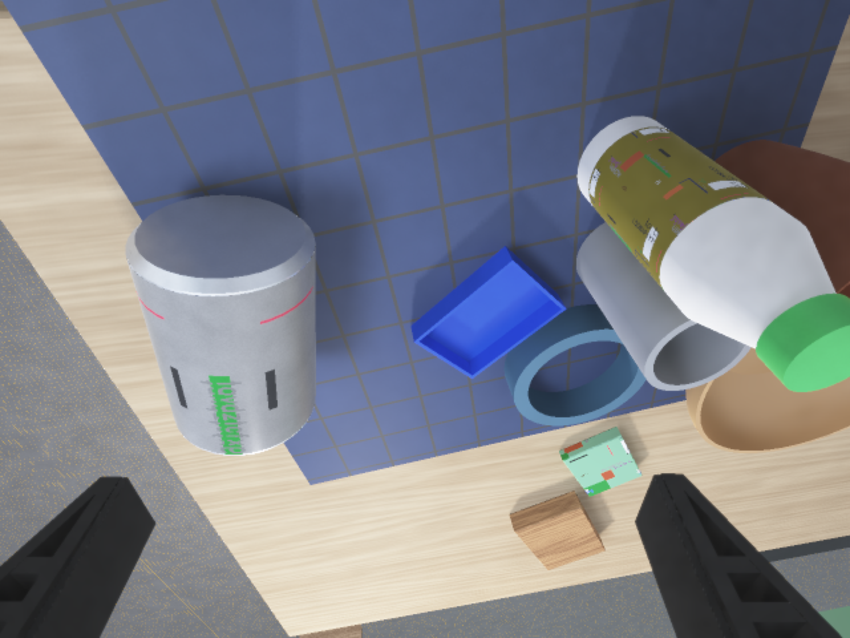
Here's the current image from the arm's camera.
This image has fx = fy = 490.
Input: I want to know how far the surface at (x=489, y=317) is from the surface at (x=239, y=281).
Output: 16.6 centimetres
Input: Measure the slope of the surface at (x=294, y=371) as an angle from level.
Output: 49°
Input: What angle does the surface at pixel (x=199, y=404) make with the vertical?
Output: 69°
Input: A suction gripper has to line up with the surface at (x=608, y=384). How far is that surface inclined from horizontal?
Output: 90°
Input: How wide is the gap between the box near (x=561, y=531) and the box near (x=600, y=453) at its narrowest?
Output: 1.1 centimetres
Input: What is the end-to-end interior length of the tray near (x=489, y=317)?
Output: 7.2 centimetres
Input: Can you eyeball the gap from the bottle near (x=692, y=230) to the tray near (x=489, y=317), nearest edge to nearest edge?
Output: 4.8 centimetres
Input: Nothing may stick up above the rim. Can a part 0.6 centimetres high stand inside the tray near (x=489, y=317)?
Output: yes
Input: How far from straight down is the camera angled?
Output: 42°
